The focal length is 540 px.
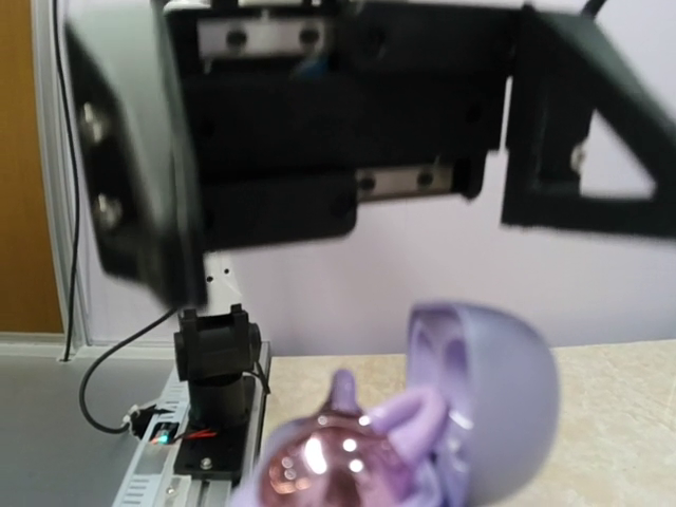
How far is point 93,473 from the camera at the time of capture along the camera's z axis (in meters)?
0.502

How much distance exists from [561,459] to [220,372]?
1.223ft

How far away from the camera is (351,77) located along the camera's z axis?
140 millimetres

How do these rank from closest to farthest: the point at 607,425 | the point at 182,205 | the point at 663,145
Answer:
the point at 182,205, the point at 663,145, the point at 607,425

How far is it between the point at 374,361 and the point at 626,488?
37.5 centimetres

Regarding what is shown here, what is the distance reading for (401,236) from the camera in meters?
0.777

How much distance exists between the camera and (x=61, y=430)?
0.569 m

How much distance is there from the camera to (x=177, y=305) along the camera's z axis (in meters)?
0.065

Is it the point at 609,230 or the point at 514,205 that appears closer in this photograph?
the point at 609,230

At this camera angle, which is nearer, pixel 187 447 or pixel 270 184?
pixel 270 184

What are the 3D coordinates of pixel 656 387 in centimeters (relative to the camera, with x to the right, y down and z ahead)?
(44.2, 18.2, 65.8)

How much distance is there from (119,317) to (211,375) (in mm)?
324

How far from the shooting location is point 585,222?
0.421ft

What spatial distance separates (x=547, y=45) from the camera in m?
0.132

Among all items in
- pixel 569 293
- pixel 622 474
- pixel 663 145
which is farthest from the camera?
pixel 569 293

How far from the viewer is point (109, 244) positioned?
11.8 centimetres

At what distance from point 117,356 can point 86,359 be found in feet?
0.155

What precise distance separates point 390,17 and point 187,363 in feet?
1.509

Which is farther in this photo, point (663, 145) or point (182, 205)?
point (663, 145)

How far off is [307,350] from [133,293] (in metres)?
0.279

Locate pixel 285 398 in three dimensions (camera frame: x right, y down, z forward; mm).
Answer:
(-59, 181, 662)

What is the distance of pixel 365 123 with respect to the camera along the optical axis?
147 millimetres

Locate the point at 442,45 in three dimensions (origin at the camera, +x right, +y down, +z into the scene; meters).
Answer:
(0.029, -0.055, 0.136)
